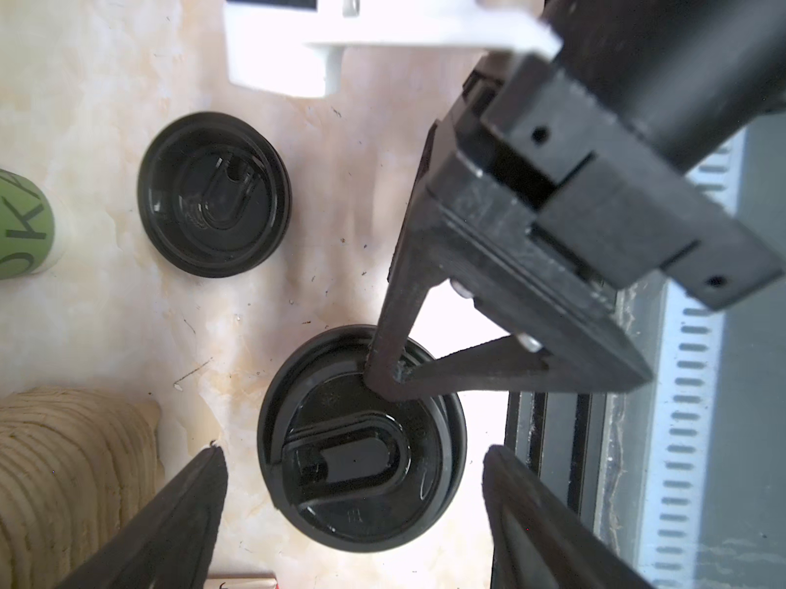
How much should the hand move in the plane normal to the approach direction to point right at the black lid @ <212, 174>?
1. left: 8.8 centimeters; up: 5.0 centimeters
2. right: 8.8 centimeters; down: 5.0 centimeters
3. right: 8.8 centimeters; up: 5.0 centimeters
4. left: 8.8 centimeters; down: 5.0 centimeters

1

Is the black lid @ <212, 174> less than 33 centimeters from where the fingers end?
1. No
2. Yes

2

